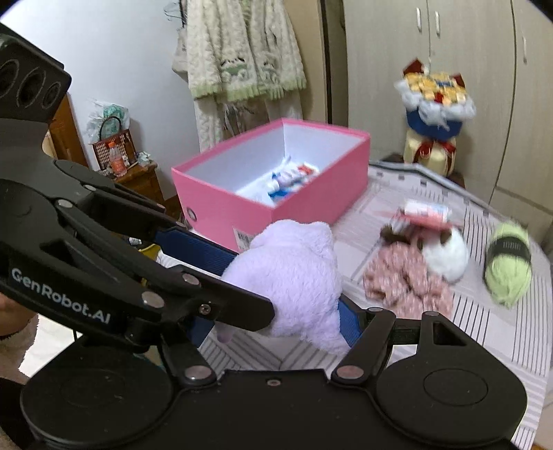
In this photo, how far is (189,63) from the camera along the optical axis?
2.690ft

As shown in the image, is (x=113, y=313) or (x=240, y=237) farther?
(x=240, y=237)

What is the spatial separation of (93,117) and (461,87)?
163.2 centimetres

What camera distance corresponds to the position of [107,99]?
1.066m

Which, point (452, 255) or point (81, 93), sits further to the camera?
point (81, 93)

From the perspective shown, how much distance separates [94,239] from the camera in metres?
0.075

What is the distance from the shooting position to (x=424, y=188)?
1.557 feet

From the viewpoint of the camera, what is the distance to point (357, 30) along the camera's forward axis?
742 millimetres

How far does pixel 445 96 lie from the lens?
0.541m

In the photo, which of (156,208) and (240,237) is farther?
(240,237)

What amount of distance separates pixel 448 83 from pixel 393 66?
30.3 centimetres

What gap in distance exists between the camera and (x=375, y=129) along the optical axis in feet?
3.206

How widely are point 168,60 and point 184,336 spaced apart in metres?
1.695

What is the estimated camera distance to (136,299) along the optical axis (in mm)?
64

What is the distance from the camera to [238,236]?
1.094ft

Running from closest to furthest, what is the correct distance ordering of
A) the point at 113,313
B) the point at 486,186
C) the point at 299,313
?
the point at 113,313
the point at 299,313
the point at 486,186

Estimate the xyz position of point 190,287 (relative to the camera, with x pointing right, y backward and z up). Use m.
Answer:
(-0.029, -0.087, -0.017)

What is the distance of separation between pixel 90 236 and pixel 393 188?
0.517m

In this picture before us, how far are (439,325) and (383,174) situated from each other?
53.7cm

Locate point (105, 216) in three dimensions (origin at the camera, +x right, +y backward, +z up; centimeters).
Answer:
(-9.5, -12.5, 1.4)

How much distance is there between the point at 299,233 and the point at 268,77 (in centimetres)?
112.1

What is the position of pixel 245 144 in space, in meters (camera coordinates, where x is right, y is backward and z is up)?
(-0.051, -0.466, 0.181)

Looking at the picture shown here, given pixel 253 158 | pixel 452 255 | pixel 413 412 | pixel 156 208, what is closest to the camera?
pixel 413 412
